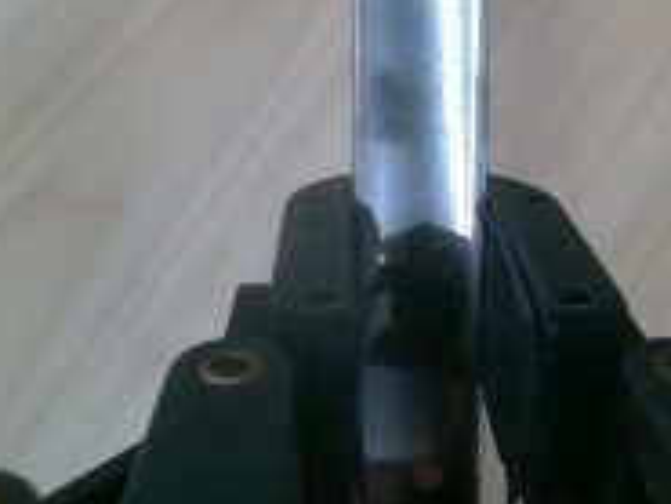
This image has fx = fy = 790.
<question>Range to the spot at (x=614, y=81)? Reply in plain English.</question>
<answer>Looks like 18.5 cm.</answer>
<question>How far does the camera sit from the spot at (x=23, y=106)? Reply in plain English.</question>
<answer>18.6 cm.</answer>
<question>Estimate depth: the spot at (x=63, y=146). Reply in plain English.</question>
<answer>It's 18.3 cm away.</answer>
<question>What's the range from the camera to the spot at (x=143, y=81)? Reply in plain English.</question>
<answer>18.7 cm, roughly.</answer>
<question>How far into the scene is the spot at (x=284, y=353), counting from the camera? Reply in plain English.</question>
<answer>It's roughly 7.4 cm from the lens.</answer>
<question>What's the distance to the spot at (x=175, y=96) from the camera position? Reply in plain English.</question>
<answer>18.6 cm, roughly.</answer>
